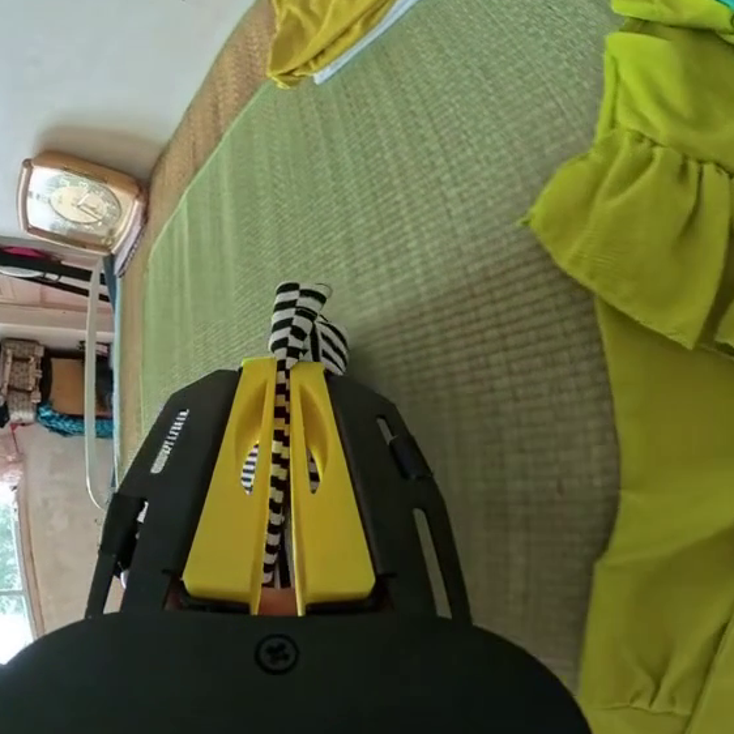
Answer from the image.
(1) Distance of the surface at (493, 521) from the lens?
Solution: approximately 19.5 centimetres
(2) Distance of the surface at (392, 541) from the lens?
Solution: approximately 6.9 centimetres
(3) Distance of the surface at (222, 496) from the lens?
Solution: approximately 6.9 centimetres
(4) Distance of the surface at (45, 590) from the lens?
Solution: approximately 167.7 centimetres
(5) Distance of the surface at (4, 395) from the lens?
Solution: approximately 130.8 centimetres
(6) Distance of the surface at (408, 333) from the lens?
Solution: approximately 24.4 centimetres
